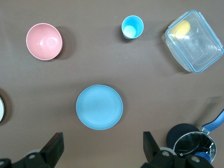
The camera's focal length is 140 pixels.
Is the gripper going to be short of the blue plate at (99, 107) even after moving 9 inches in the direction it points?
yes
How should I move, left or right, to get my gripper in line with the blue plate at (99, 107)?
left
